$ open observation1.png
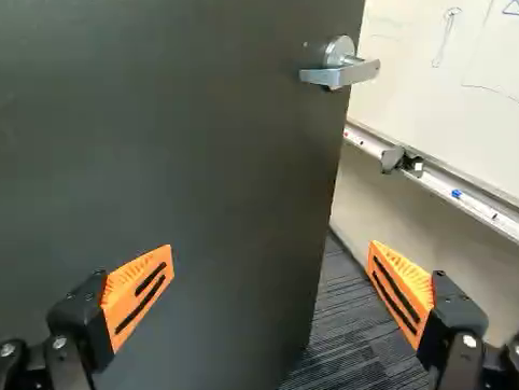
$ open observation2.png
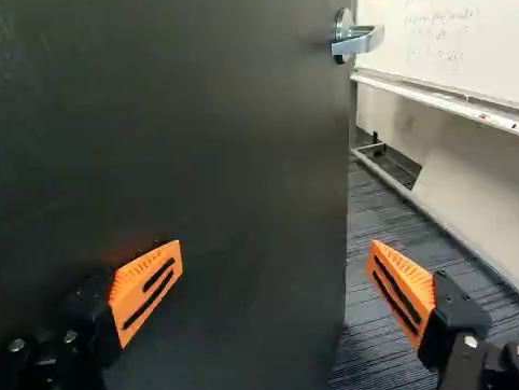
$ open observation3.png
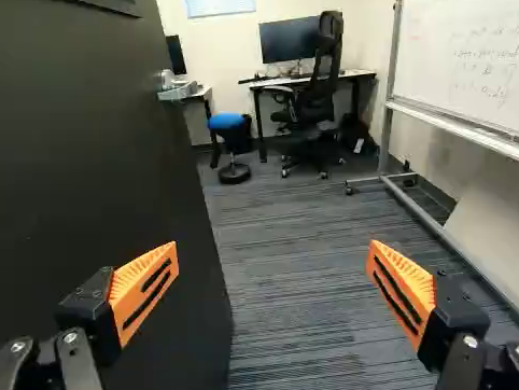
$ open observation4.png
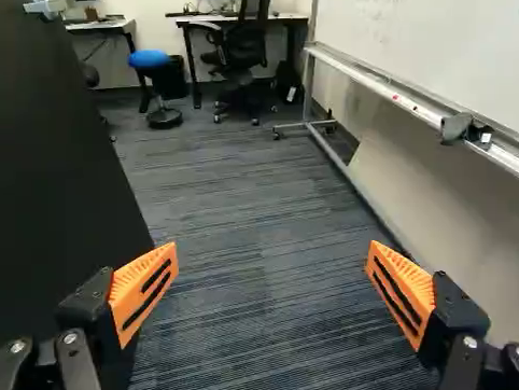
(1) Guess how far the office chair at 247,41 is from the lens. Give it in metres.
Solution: roughly 2.074 m
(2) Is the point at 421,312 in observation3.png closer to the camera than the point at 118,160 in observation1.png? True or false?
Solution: true
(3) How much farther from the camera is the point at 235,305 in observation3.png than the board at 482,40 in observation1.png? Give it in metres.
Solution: 0.684 m
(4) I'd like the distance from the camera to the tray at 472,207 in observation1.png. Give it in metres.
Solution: roughly 0.613 m
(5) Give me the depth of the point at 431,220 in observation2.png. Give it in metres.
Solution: roughly 1.397 m
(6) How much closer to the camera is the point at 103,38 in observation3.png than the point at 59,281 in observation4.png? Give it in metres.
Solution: 0.136 m
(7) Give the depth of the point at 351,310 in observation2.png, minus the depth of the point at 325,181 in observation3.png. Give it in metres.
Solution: -1.174 m
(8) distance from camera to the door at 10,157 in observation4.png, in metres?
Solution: roughly 0.431 m
